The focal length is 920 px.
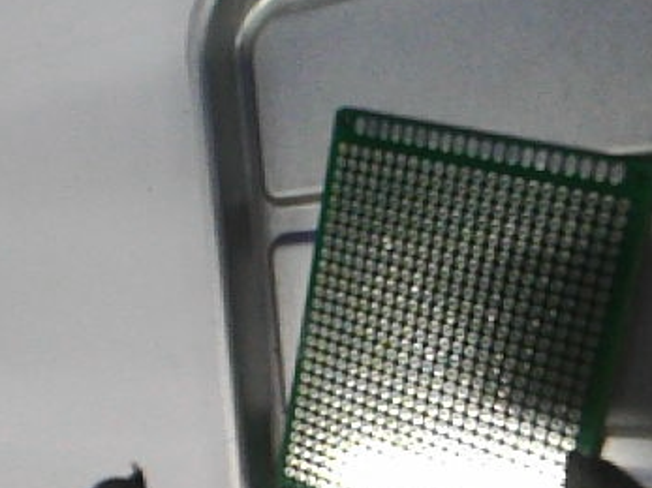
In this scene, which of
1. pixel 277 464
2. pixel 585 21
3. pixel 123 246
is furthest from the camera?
pixel 123 246

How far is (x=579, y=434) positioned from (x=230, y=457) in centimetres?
7.2

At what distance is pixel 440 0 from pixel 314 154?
37mm

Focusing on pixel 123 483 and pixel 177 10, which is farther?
pixel 177 10

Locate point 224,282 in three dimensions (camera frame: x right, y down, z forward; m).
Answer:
(-0.020, 0.008, 0.184)

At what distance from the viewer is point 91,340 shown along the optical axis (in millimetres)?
219

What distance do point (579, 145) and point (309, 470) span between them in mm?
82

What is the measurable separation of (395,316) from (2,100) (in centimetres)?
12.1

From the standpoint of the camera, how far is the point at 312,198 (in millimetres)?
180

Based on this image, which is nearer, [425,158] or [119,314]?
[425,158]

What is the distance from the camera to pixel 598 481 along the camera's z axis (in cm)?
10.4

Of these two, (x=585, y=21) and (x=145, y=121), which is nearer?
(x=585, y=21)

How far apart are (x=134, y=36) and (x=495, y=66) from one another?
8.7 cm

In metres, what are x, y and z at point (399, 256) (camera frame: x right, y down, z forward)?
(0.013, 0.002, 0.169)

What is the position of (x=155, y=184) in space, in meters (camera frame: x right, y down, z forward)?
(-0.038, -0.013, 0.206)

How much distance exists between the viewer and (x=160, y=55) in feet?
0.665

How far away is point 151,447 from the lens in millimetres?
210

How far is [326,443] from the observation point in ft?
0.589

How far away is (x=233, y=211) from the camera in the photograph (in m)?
0.186

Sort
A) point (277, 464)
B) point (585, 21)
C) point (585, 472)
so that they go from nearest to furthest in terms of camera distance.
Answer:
1. point (585, 472)
2. point (585, 21)
3. point (277, 464)

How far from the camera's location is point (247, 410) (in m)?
0.185

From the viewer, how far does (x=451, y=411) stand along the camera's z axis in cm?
16.4
